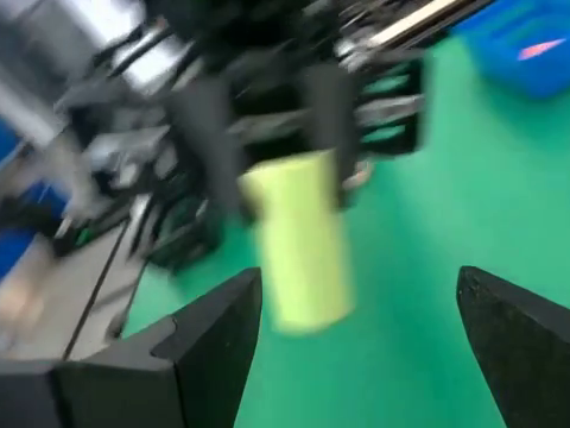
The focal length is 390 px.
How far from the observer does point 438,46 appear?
1.813ft

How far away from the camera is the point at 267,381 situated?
30.8 cm

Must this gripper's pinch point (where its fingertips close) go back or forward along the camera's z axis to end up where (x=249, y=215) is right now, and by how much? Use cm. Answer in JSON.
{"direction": "forward", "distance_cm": 2.9}

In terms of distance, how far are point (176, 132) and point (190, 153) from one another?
0.038 feet

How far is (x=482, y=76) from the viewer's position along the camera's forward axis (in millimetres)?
438

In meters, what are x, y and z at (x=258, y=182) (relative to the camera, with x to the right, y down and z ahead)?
(-0.009, -0.011, 0.131)

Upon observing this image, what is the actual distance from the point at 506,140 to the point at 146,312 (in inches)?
17.00

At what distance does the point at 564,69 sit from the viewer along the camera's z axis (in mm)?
335

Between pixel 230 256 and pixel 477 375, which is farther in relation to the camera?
pixel 230 256

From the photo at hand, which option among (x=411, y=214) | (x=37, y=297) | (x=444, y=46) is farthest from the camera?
(x=37, y=297)

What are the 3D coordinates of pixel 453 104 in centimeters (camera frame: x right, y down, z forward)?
(19.8, -13.0, 43.4)

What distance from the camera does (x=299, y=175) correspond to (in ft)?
0.42

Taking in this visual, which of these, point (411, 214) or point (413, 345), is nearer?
point (413, 345)

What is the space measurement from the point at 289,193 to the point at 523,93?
1.192 ft

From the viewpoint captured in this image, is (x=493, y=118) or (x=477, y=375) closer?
(x=477, y=375)

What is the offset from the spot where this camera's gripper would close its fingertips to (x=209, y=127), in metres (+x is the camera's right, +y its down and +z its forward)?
(-0.051, -0.054, 0.051)

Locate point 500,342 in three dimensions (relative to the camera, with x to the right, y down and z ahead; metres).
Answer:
(0.047, 0.028, 0.080)

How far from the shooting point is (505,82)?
39.8cm

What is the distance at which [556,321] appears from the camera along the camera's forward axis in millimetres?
66

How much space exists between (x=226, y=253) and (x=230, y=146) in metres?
0.33

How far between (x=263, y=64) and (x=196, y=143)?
0.06 metres

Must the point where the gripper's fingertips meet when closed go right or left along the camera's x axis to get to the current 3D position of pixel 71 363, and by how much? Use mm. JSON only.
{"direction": "left", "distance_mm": 42}

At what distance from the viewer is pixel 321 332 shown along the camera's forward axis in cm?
31.2

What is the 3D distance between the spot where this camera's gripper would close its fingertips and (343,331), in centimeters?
20.9

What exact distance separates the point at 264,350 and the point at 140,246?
0.769ft

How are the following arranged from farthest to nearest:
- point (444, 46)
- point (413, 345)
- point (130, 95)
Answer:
point (444, 46) → point (413, 345) → point (130, 95)

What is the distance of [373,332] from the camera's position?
0.936 feet
